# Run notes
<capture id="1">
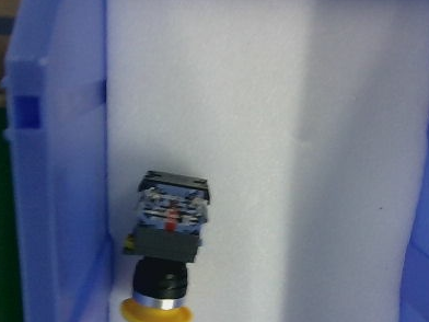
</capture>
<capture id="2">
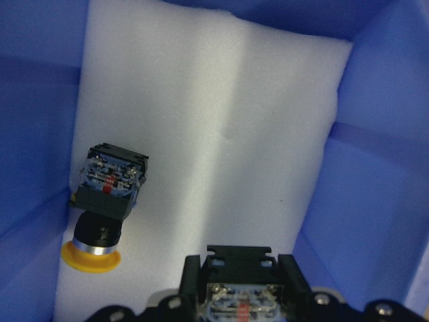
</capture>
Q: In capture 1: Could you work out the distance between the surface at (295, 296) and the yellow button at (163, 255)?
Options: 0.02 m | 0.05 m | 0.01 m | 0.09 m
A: 0.09 m
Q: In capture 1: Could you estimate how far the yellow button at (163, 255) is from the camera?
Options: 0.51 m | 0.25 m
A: 0.25 m
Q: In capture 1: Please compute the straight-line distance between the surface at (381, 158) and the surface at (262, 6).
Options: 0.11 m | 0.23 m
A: 0.11 m
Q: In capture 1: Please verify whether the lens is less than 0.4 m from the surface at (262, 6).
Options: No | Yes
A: Yes
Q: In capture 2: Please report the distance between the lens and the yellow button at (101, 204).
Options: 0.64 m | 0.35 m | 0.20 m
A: 0.20 m
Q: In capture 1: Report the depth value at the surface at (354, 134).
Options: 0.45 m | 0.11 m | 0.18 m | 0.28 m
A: 0.28 m
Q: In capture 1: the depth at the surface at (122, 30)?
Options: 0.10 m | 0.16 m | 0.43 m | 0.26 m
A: 0.26 m
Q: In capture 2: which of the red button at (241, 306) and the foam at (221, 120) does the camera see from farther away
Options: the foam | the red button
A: the foam
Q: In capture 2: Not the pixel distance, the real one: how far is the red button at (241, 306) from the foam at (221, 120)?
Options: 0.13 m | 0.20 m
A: 0.13 m
